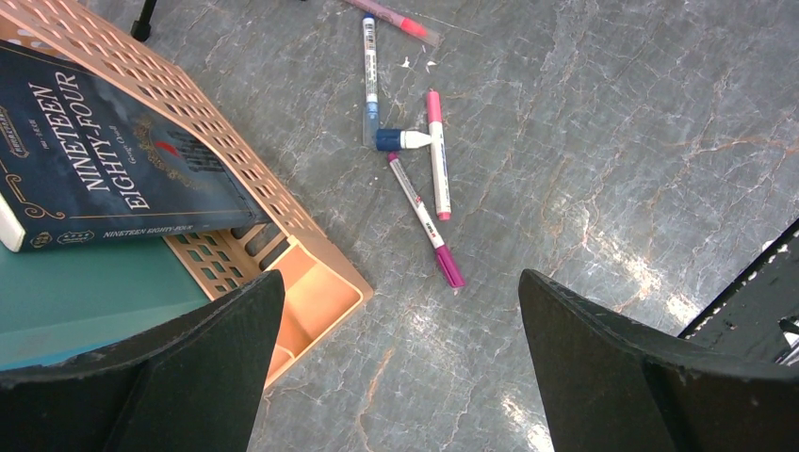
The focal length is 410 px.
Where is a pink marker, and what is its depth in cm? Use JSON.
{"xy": [433, 101], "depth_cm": 38.6}
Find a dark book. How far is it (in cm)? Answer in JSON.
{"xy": [112, 176], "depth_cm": 27.3}
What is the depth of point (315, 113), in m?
0.413
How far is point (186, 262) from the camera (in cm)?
32.6
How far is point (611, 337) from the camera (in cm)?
8.4
